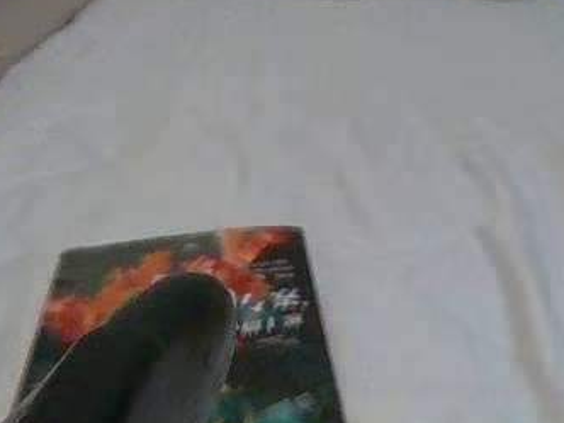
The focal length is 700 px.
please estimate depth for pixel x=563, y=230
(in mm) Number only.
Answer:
488
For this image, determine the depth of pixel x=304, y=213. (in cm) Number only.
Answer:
50.4
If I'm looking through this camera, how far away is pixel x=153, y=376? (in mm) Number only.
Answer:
75
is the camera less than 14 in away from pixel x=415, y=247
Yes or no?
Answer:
no
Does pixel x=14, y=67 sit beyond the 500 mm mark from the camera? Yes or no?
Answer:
yes
